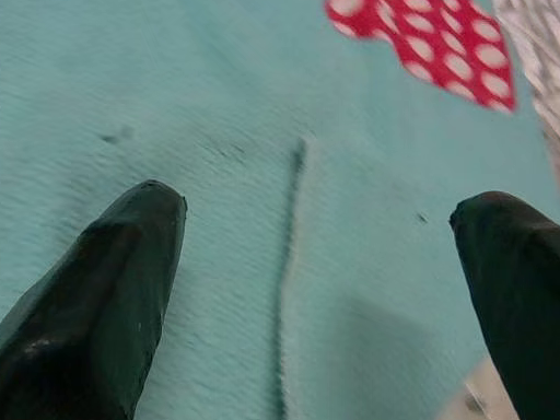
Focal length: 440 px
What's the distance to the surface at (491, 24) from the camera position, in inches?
Looks like 12.4 in.
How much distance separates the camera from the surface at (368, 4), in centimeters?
About 24.6 cm.
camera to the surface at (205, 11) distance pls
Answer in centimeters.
Around 18.9 cm.
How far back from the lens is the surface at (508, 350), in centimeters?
7.9 cm from the camera.
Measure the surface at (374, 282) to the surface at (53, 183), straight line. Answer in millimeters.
About 101 mm, straight-line.
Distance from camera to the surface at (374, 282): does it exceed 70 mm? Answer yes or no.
yes
